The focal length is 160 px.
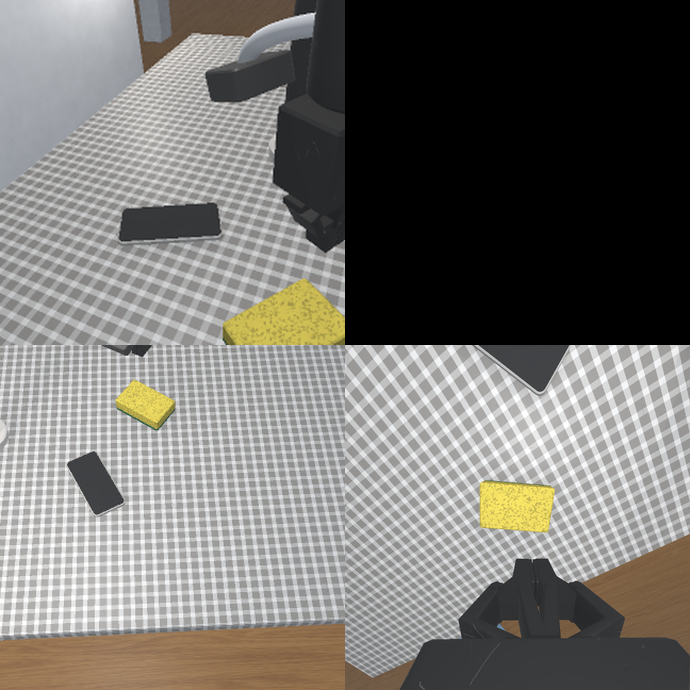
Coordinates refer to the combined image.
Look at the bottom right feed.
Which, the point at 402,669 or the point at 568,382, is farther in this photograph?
the point at 402,669

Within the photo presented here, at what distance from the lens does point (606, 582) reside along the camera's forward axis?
4.024 feet

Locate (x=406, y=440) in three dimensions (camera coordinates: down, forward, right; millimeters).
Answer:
(-115, 230, -164)

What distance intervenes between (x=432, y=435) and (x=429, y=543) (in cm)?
18.3

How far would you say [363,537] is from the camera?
286mm

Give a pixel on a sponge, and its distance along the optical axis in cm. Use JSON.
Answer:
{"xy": [515, 506], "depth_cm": 23.1}

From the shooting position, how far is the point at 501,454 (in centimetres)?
23.6

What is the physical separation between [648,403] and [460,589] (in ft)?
1.464

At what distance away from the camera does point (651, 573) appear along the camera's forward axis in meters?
1.196

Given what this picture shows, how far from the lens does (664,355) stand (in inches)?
7.70

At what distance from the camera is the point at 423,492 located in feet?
0.843

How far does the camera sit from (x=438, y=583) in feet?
1.054

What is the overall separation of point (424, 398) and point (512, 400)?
0.121 meters

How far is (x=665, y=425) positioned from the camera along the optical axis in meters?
0.222

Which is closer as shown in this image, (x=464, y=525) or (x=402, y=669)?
(x=464, y=525)

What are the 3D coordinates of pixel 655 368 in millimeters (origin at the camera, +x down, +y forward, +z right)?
(-193, 200, 178)

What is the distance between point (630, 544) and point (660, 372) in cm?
25.4

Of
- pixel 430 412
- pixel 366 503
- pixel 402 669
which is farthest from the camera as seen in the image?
pixel 402 669
